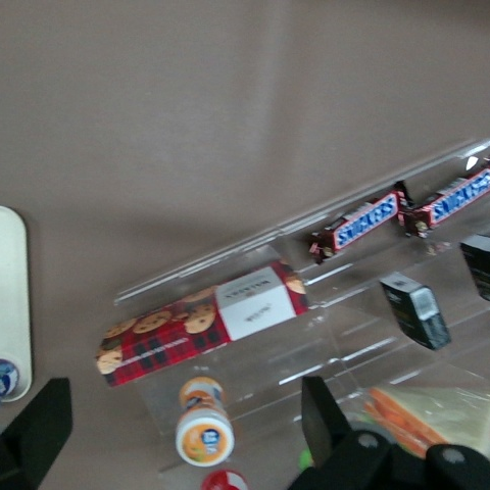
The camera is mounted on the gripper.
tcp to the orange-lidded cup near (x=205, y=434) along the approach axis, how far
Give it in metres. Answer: about 0.20 metres
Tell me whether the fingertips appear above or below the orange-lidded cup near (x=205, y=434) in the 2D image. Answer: above
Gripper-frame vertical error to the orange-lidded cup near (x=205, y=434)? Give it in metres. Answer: down by 0.15 metres
